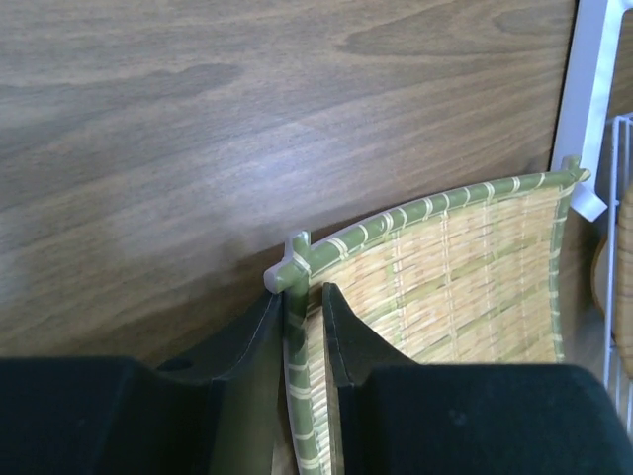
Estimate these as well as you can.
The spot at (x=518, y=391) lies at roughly 3.3 centimeters from the camera.
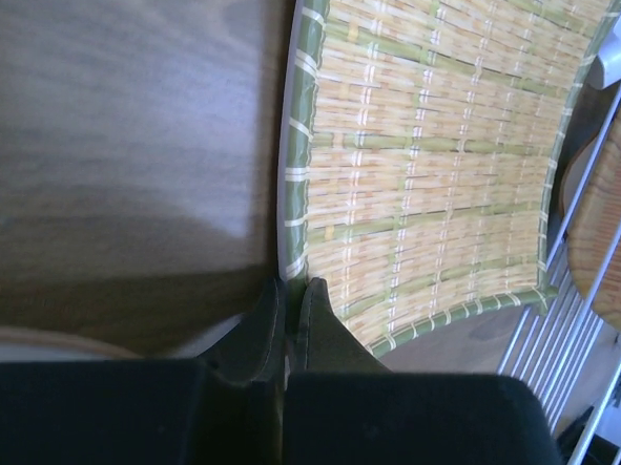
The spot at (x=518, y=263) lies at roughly 24.6 centimeters from the camera.
